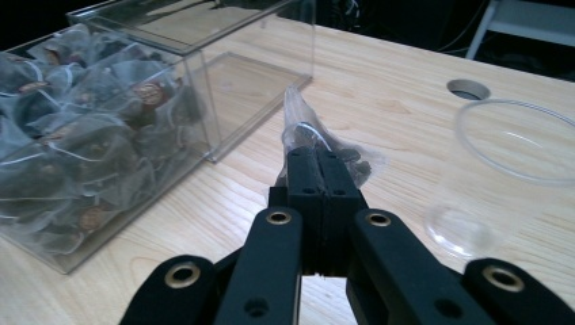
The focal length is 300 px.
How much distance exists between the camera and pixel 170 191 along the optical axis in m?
0.257

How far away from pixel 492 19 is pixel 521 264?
1639mm

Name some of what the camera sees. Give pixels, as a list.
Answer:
- clear plastic cup [501,176]

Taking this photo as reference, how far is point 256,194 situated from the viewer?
25.2 cm

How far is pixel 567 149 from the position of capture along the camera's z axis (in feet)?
0.547

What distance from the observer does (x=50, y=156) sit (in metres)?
0.170

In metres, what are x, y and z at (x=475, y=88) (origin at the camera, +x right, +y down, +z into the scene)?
(0.243, -0.095, 0.378)

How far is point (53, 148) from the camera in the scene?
0.558 feet

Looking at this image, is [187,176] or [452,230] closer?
[452,230]

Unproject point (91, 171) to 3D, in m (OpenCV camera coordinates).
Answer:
(-0.127, 0.006, 0.190)

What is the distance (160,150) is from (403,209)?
7.85 inches

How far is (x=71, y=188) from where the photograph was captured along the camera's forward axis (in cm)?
18.4

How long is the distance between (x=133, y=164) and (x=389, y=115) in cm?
25.9

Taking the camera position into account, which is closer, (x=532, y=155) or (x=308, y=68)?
(x=532, y=155)

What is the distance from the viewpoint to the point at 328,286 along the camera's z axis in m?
0.196

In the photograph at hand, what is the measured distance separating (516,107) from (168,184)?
257 millimetres

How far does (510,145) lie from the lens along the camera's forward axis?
0.187 meters
